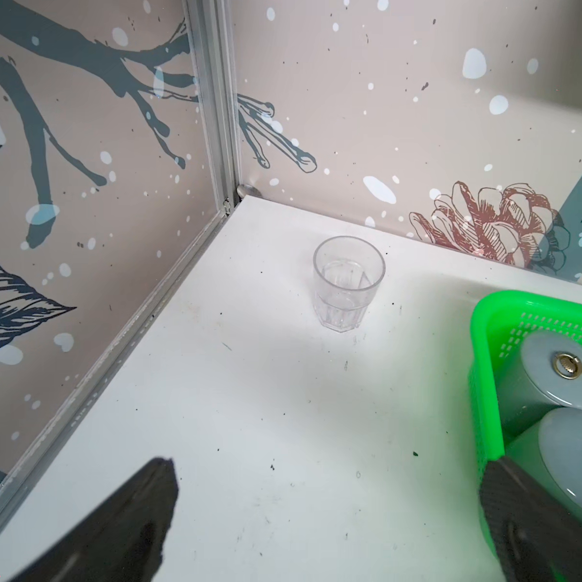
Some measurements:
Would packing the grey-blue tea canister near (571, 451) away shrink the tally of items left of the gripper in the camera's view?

no

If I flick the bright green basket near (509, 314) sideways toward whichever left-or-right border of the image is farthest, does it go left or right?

left

